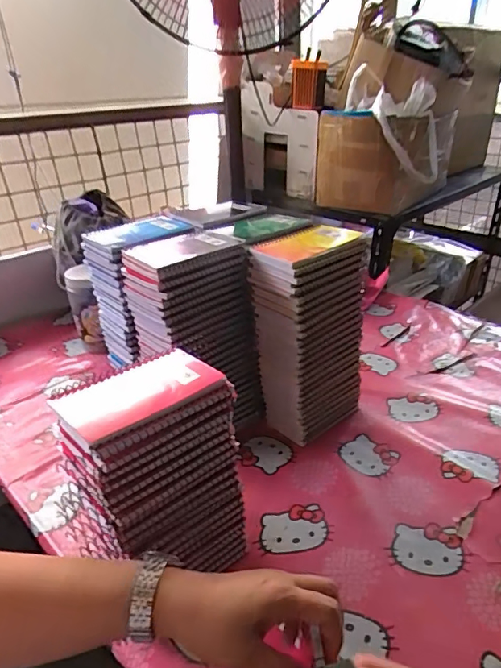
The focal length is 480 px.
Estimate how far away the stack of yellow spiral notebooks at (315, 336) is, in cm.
68.3
